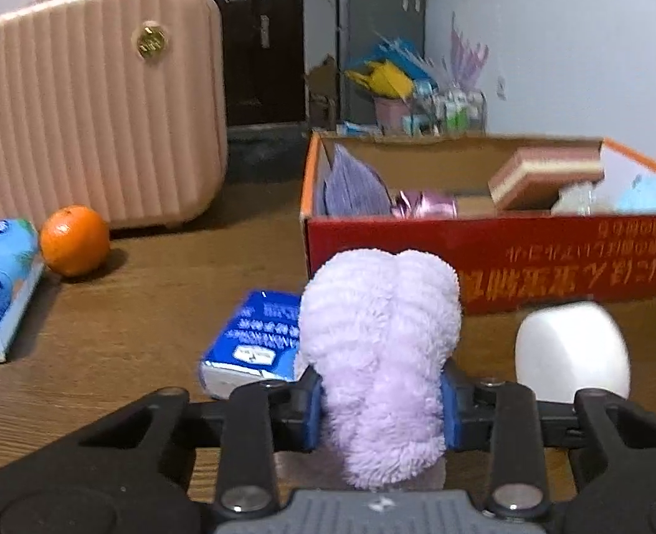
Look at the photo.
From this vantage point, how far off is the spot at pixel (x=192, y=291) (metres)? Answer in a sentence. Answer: The z-distance from the camera to the spot at pixel (x=192, y=291) is 0.337 m.
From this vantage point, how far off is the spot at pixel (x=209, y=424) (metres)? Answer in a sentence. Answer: The z-distance from the camera to the spot at pixel (x=209, y=424) is 0.098 m.
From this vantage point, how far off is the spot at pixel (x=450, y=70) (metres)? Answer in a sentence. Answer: The z-distance from the camera to the spot at pixel (x=450, y=70) is 2.299 m.
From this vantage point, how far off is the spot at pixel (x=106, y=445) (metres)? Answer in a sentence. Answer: The z-distance from the camera to the spot at pixel (x=106, y=445) is 0.081 m.
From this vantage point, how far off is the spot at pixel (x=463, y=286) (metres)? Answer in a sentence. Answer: The z-distance from the camera to the spot at pixel (x=463, y=286) is 0.277 m.
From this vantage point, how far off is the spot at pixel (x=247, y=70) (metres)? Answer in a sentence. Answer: The z-distance from the camera to the spot at pixel (x=247, y=70) is 4.347 m.
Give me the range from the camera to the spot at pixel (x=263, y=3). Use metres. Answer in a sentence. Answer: The camera is separated from the spot at pixel (x=263, y=3) by 4.039 m.
